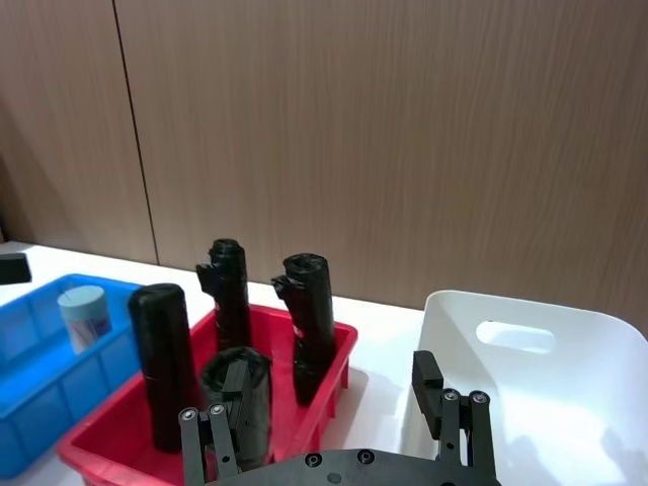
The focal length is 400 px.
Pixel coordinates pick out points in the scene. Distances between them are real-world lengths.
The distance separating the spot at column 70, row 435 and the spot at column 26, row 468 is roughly 10 cm.
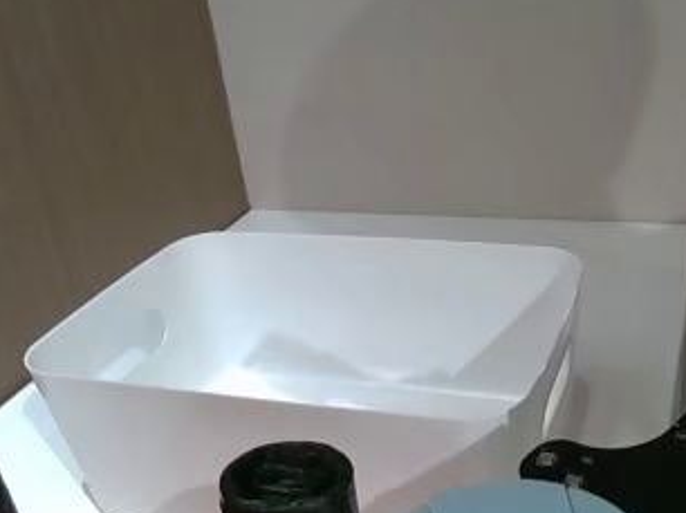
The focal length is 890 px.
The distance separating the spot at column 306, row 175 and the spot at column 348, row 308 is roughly 36 cm.
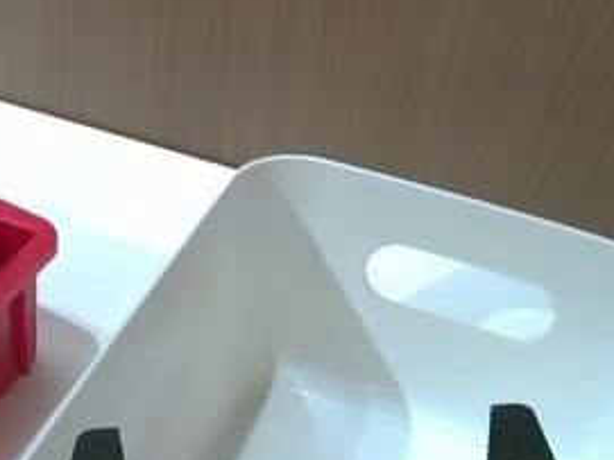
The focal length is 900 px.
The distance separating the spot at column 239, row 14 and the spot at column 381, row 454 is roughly 26 cm.
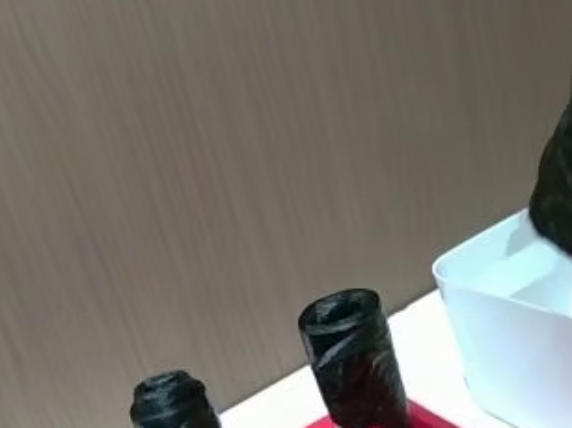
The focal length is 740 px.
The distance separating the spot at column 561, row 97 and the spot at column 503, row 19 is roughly 12 cm.
